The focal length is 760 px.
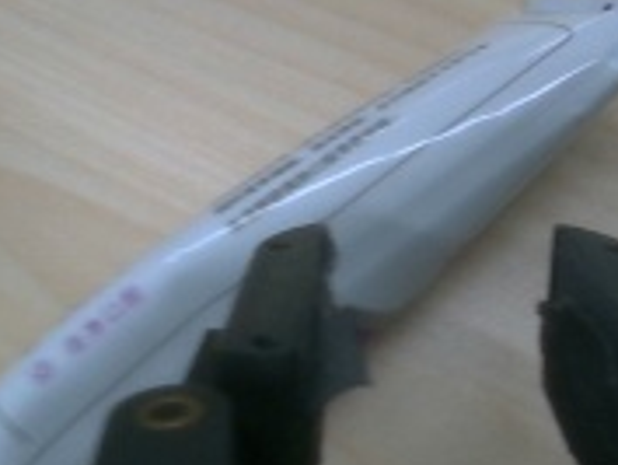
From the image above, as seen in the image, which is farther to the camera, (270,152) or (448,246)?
(270,152)

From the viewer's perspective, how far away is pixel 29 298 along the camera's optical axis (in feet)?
0.504

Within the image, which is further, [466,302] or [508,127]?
[466,302]

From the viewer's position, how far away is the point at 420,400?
13.8 cm

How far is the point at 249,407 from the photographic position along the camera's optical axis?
0.236 feet

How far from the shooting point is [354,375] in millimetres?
137

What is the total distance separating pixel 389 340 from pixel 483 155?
4.6cm

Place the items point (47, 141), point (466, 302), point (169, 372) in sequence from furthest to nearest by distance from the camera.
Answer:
point (47, 141)
point (466, 302)
point (169, 372)

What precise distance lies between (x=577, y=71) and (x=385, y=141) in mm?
31

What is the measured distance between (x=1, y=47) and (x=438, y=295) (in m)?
0.113

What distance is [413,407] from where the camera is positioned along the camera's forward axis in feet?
0.451

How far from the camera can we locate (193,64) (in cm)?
16.9

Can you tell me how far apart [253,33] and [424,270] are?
2.94 inches

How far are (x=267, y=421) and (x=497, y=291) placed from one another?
3.20 inches

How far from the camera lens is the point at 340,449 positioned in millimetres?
136

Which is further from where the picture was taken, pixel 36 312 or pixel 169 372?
pixel 36 312

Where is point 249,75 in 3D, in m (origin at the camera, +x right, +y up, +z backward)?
(-0.012, 0.034, -0.166)

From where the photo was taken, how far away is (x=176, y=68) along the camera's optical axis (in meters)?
0.169

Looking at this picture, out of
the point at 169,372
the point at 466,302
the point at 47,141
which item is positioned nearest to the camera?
the point at 169,372

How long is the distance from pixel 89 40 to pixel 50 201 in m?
0.039

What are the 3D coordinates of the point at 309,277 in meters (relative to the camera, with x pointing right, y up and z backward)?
(0.000, -0.005, -0.086)

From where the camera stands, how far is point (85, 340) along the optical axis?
0.105 meters

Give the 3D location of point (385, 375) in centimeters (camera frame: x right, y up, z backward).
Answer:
(1.5, -2.6, -14.0)
